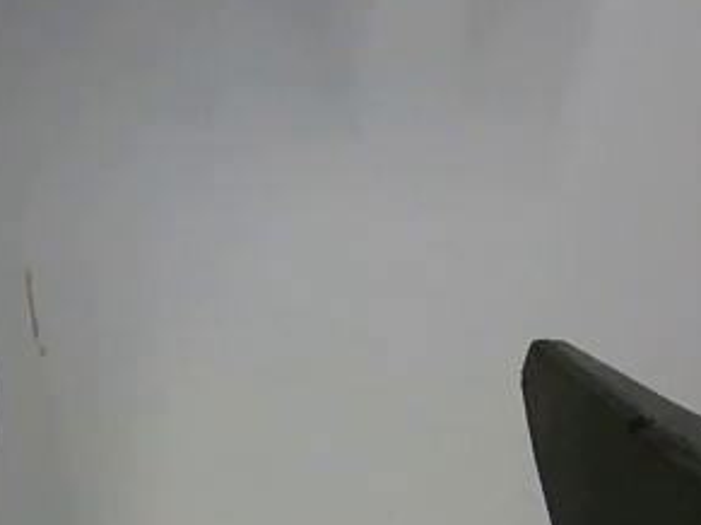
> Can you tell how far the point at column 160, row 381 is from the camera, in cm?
roughly 22.9 centimetres
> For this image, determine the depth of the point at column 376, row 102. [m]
roughly 0.189 metres
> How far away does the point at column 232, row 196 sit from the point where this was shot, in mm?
roughly 200 millimetres
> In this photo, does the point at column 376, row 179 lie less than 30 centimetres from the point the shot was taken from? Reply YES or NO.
YES
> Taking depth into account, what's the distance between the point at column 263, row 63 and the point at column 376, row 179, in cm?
roughly 3.5 centimetres
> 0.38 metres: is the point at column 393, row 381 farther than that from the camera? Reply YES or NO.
NO
